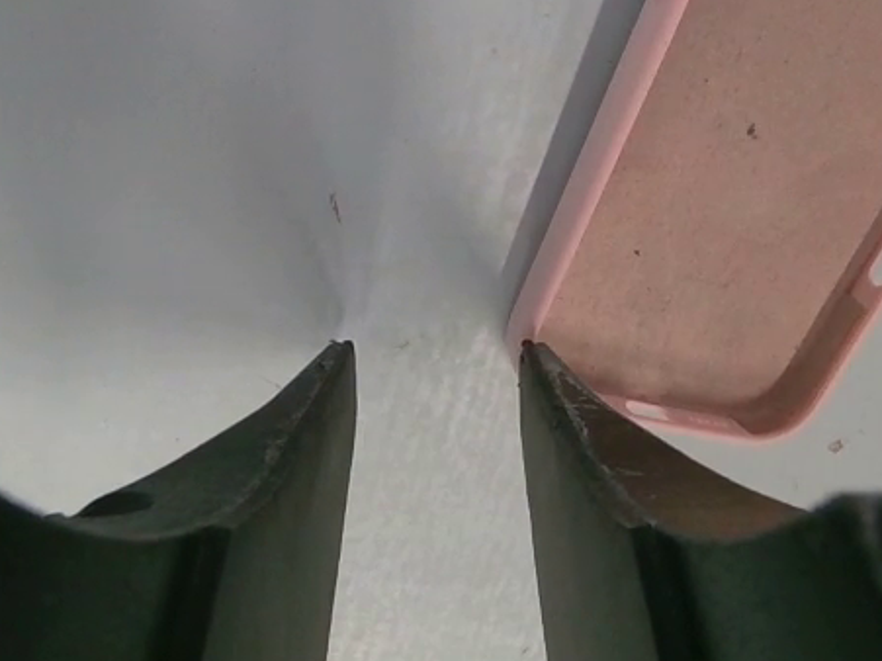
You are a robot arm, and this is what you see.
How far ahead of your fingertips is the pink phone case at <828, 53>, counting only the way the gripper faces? That'd be 41 mm.
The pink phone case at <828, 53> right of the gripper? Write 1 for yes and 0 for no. 1
